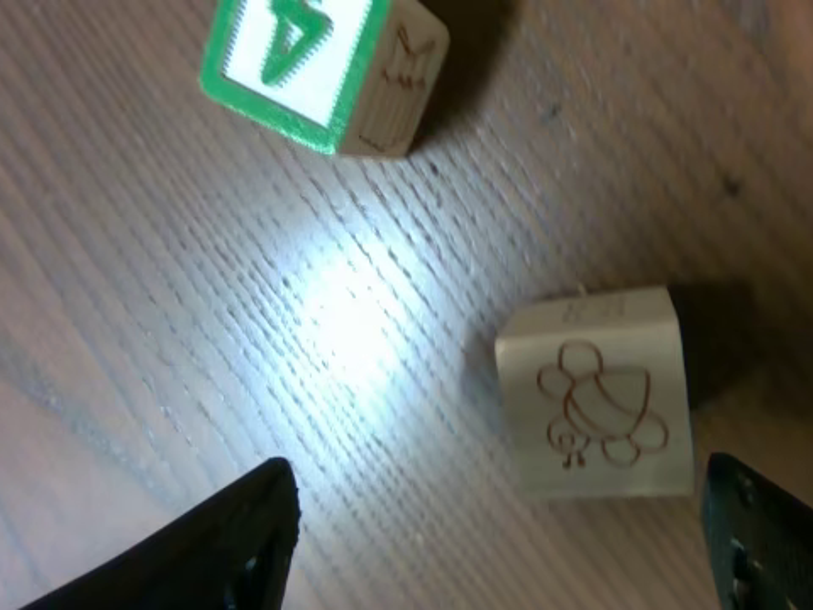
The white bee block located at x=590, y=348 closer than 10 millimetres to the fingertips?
Nope

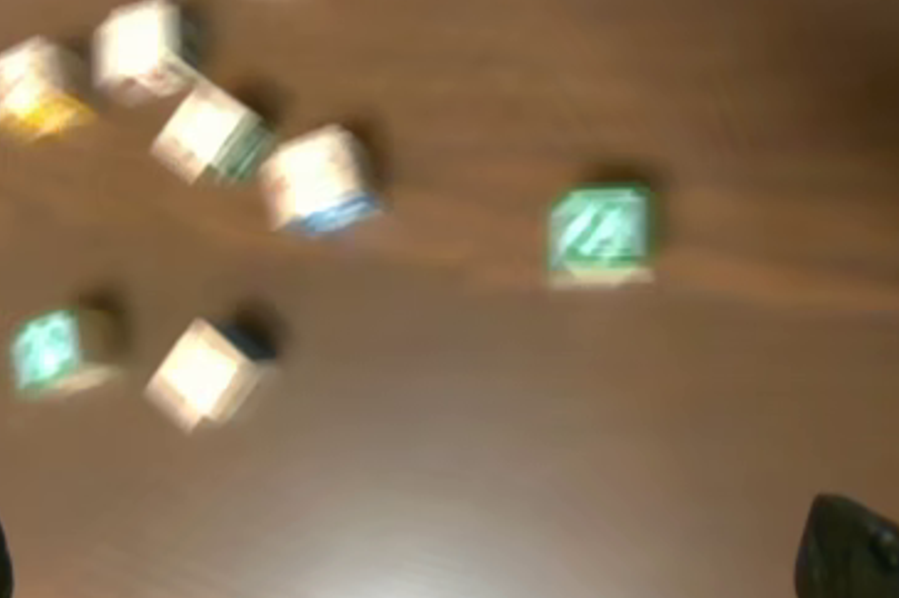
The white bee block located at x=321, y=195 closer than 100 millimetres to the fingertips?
Nope

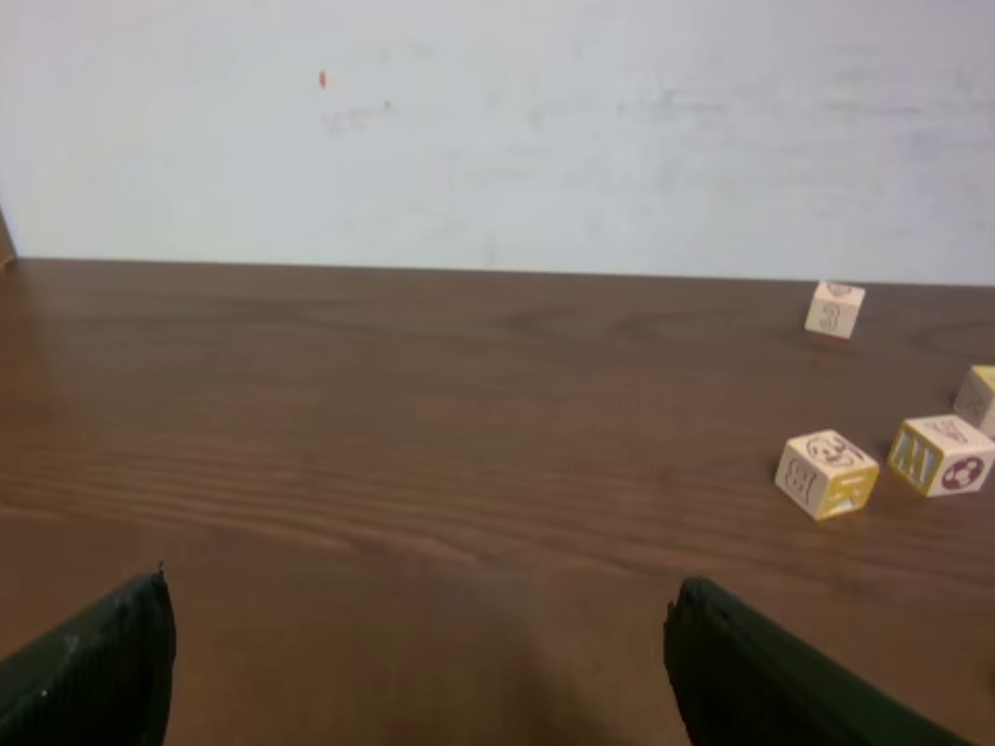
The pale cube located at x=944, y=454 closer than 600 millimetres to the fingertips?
Yep

